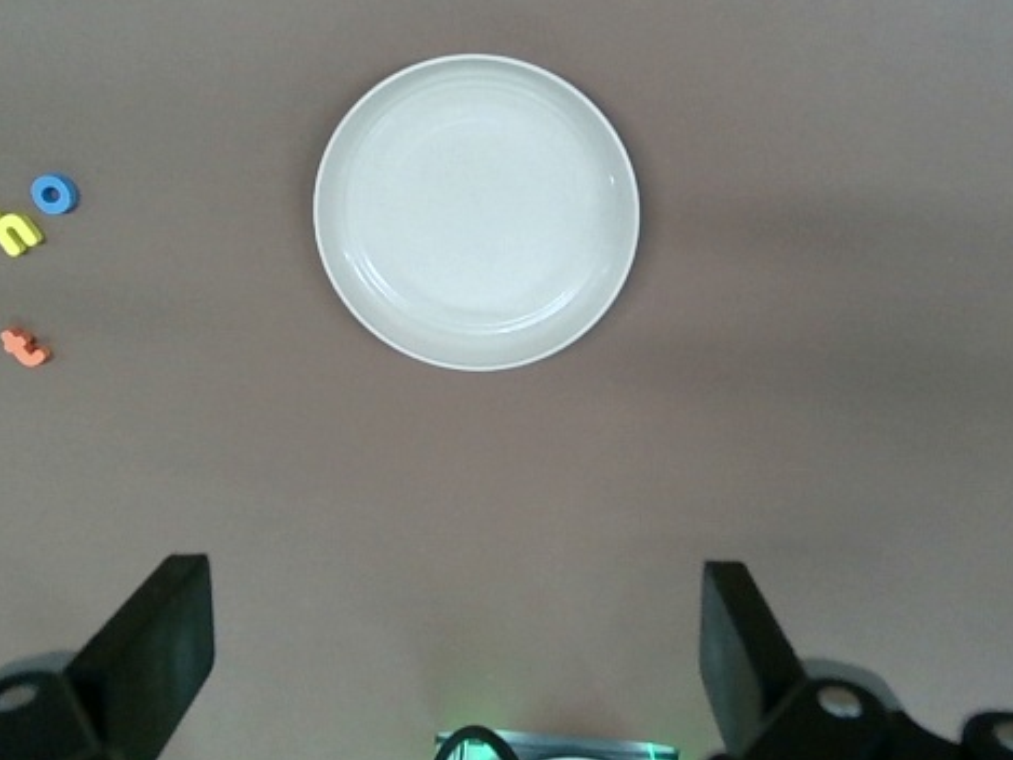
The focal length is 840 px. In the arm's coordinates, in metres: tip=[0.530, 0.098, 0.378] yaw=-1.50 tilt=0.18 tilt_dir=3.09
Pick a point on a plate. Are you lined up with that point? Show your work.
Plate: at (478, 195)
Going straight down, the gripper lands at: (508, 197)
Gap right in the image ≈ -0.018 m
Gap up in the image ≈ 0.000 m
Image right, in the arm's axes = (cos(yaw), sin(yaw)) = (cos(-1.50), sin(-1.50)) = (0.071, -0.997)
Image up, in the arm's axes = (-sin(yaw), cos(yaw)) = (0.997, 0.071)
Move = gap right · image right + gap up · image up = -0.018 · (0.071, -0.997) + 0.000 · (0.997, 0.071) = (-0.001, 0.018) m
Target = tip + move = (0.530, 0.098) + (-0.001, 0.018) = (0.529, 0.116) m
Length of the move = √((-0.001)² + 0.018²) = 0.018 m
Lined up (within 0.02 m)? 0.018 < 0.02, so yes
